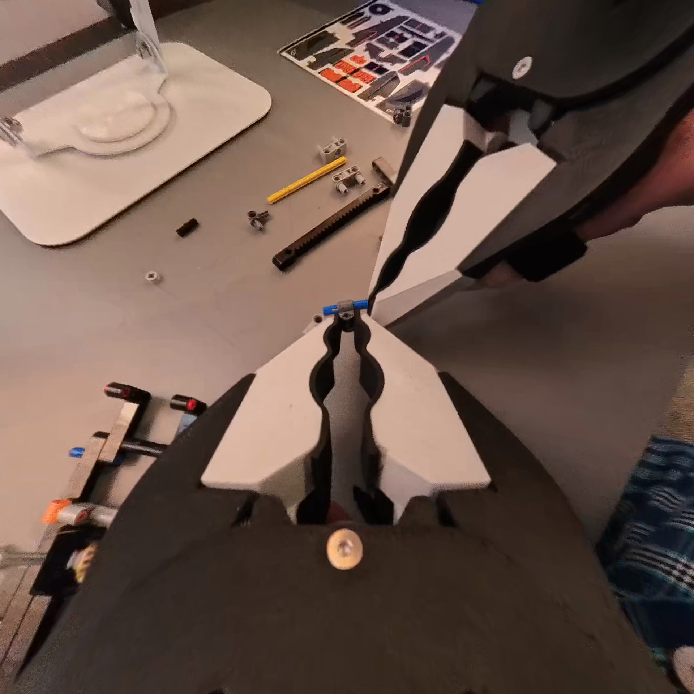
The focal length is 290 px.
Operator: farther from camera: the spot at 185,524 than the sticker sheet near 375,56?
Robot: no
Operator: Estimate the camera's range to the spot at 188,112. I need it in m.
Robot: around 0.255 meters
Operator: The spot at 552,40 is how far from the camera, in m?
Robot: around 0.085 meters
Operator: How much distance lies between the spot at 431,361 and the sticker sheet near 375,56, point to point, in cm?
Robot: around 31.9 centimeters
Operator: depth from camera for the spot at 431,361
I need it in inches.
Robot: around 6.7 inches
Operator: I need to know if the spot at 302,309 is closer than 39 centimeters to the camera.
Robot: yes
